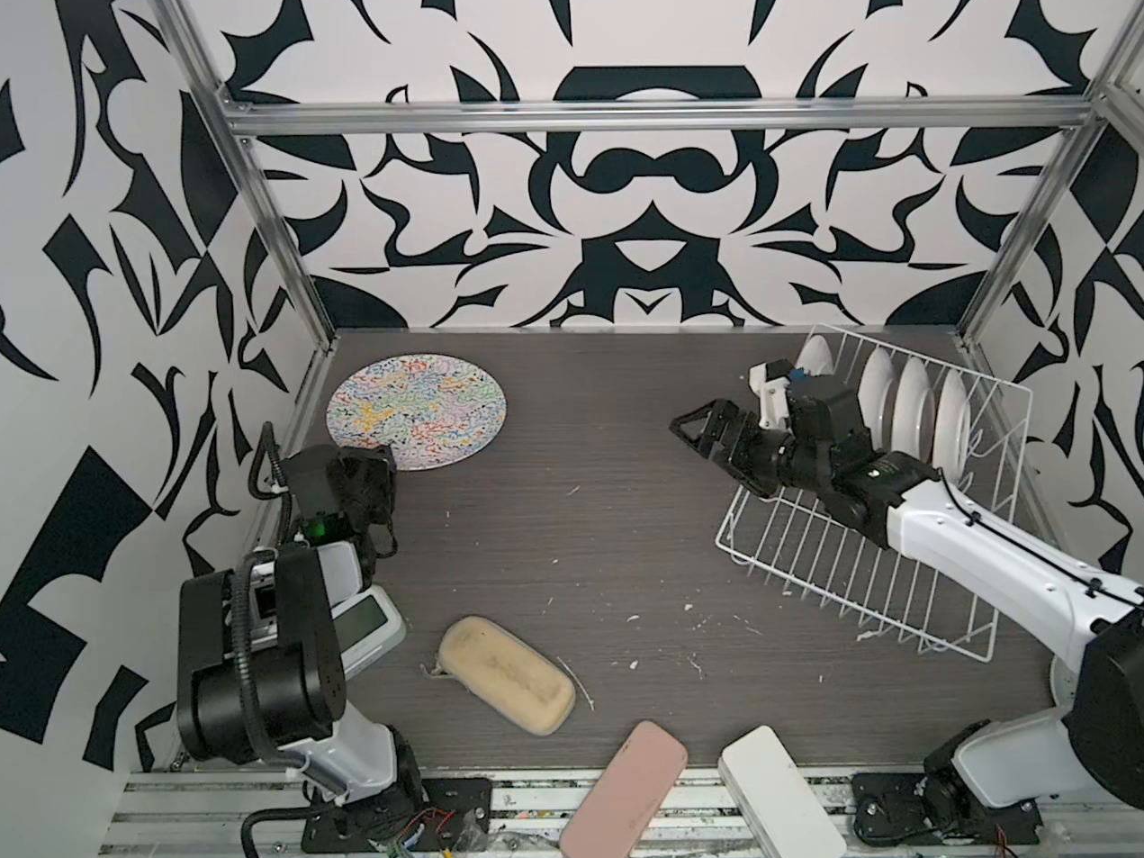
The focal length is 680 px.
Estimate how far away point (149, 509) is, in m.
0.834
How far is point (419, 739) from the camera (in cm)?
83.1
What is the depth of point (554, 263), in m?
1.172
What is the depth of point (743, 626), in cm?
90.0
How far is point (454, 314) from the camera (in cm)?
126.6
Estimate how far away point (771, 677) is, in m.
0.854
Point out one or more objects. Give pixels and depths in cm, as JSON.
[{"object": "beige glasses case", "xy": [508, 673], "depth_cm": 81.7}]
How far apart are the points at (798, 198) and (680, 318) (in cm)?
30.7
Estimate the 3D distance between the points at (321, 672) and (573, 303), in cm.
86.7
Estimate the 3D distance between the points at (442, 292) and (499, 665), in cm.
67.9
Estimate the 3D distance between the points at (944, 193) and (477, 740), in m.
1.041
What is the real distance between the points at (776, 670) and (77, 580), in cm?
81.0
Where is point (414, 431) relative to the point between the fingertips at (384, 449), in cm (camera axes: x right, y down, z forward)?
3.1, -2.4, 3.6
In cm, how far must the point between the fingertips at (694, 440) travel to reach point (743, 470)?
10.5
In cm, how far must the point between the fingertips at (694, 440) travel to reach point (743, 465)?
10.6
